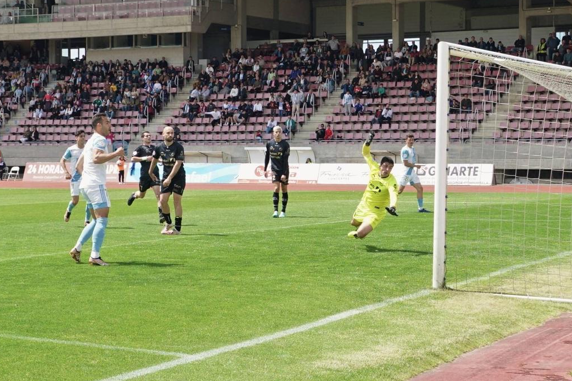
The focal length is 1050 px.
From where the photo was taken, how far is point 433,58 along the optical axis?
5144 centimetres

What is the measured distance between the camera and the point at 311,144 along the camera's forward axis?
4633 cm

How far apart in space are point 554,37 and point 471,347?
1663 inches

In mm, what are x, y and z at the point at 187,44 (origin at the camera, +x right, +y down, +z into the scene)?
(-5367, -7936, 56869)

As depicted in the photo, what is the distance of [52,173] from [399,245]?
110ft

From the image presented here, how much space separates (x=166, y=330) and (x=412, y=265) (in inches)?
233

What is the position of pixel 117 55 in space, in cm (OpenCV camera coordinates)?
(-944, -759, 5849)

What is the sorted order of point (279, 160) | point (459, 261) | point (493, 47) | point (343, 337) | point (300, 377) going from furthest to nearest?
point (493, 47)
point (279, 160)
point (459, 261)
point (343, 337)
point (300, 377)

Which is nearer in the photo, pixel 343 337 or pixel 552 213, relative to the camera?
pixel 343 337

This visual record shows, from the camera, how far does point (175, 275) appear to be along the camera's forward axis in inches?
530

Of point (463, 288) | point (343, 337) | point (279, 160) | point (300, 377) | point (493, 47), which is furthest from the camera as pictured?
point (493, 47)

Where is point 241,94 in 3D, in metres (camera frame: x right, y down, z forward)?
(-2.15, -4.67, 51.33)

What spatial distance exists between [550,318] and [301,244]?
6955 mm

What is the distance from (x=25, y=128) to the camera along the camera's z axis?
53.0 metres

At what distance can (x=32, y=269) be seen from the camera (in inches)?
547

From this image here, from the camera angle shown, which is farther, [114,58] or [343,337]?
[114,58]

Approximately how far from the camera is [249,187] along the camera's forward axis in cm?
4109

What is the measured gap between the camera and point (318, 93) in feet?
165

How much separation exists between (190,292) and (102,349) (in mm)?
3220

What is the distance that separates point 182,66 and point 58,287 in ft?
148

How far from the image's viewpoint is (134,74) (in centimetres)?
5563

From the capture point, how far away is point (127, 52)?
58.1m

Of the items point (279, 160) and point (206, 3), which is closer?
point (279, 160)
